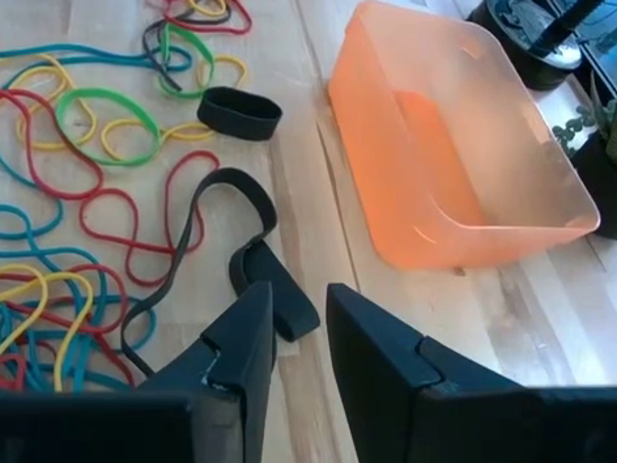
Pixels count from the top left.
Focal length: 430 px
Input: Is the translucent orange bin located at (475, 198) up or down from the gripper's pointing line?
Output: down
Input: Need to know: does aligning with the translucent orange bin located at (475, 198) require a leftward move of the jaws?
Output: no
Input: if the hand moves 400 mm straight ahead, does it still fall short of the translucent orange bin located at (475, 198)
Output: no
